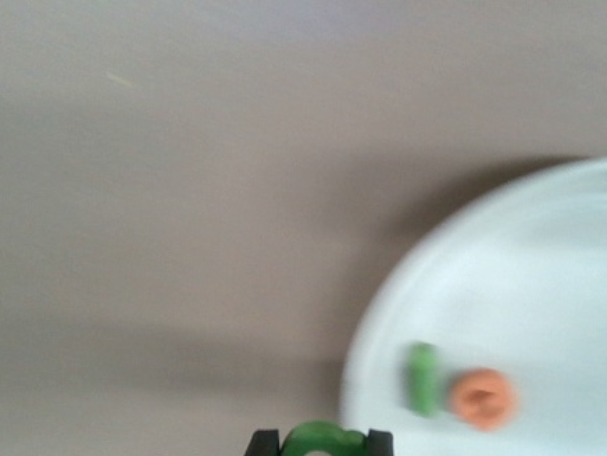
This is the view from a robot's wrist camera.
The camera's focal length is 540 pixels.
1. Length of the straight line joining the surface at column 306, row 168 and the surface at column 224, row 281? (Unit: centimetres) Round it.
Around 6 centimetres.
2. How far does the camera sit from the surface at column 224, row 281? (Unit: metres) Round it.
Around 0.22 metres.
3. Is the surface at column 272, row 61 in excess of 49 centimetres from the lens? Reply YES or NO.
NO.
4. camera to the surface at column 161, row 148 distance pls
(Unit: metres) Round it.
Around 0.21 metres.
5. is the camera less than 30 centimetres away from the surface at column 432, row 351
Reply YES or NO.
YES.
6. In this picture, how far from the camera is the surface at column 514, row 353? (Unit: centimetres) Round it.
Around 21 centimetres.
